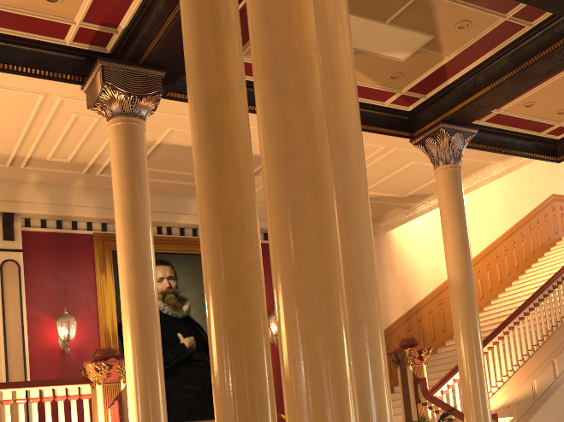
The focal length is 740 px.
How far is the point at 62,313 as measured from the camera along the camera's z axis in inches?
466

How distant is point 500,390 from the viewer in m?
10.9

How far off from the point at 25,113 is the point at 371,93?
4.17 meters

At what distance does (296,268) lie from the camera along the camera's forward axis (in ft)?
11.6

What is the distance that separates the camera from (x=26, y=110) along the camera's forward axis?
9.66 meters

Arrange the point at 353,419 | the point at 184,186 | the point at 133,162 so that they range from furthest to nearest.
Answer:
the point at 184,186 > the point at 133,162 > the point at 353,419

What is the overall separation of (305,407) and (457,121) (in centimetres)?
716

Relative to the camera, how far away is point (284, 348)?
138 inches

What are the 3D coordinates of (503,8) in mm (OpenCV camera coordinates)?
(2266, -2067, 7986)

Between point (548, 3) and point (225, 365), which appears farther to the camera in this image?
point (548, 3)

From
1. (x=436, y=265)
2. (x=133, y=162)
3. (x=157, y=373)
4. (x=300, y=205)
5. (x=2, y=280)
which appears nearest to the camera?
(x=300, y=205)

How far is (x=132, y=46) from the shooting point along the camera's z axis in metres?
8.07

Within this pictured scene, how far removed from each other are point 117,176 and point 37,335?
4901 millimetres

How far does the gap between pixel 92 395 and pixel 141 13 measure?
13.0ft

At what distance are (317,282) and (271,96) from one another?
95 cm

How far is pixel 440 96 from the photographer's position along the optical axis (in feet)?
31.8

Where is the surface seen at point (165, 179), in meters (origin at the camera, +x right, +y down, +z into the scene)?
(-1.80, -0.44, 12.22)

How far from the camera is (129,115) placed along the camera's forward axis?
7857 millimetres

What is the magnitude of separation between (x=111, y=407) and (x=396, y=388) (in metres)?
7.83

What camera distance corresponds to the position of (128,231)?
24.6 feet

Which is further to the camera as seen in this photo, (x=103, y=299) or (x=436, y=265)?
(x=436, y=265)

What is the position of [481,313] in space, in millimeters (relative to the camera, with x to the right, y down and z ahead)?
(4437, 2217, 16097)

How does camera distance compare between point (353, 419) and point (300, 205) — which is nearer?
point (353, 419)
